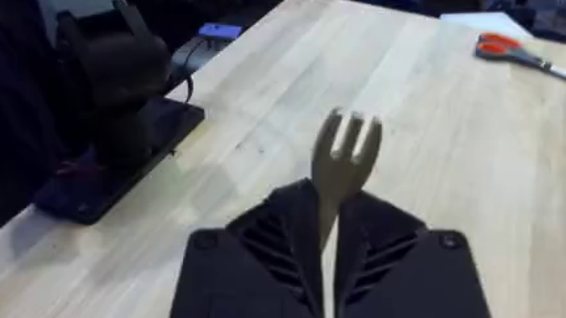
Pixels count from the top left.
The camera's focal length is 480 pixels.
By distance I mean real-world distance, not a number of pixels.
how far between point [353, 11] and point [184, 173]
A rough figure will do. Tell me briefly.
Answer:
50 cm
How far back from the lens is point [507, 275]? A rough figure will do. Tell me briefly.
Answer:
It's 40 cm away.
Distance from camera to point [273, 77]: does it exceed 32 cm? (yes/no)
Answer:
yes
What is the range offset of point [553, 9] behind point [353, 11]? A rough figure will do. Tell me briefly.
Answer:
111 cm behind.
